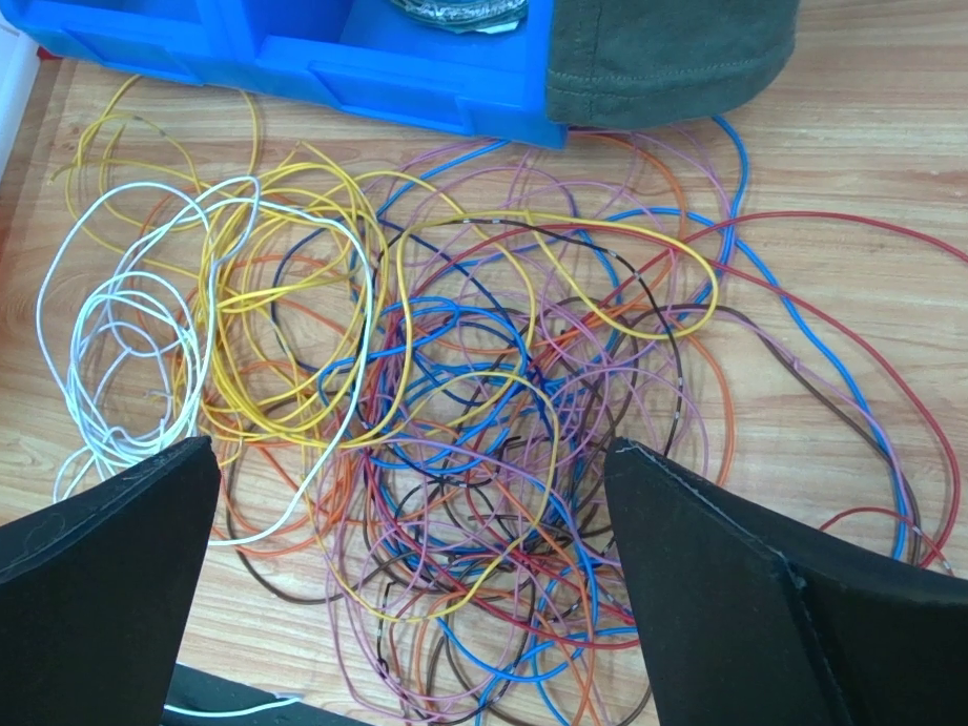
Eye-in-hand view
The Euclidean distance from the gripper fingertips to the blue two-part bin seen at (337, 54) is 215mm.
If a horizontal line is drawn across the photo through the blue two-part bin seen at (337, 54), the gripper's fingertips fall below it.
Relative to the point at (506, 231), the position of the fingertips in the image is lower.
